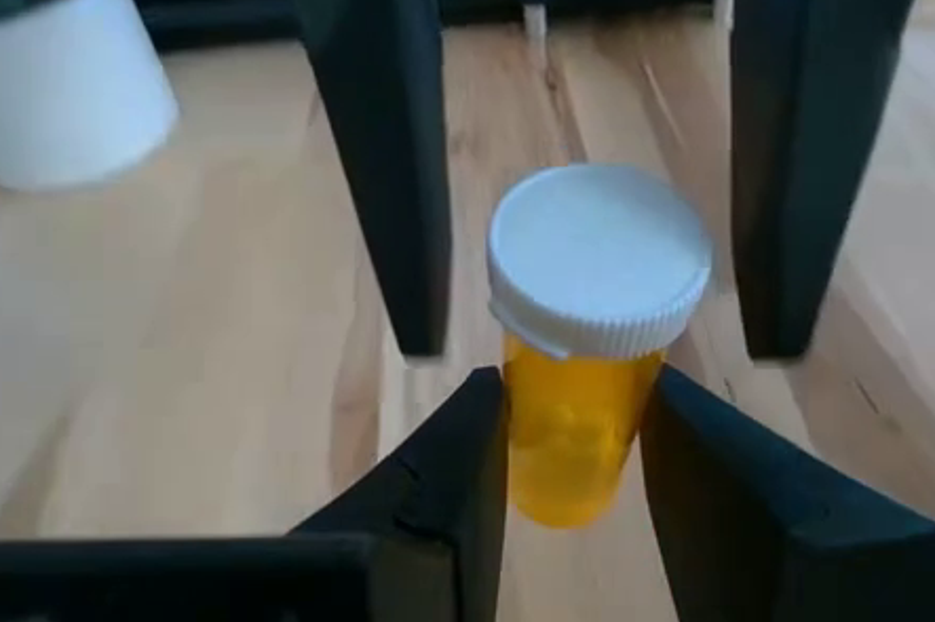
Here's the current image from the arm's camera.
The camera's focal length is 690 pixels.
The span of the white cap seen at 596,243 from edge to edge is 2.5 centimeters.
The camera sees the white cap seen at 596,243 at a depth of 7.9 centimeters.
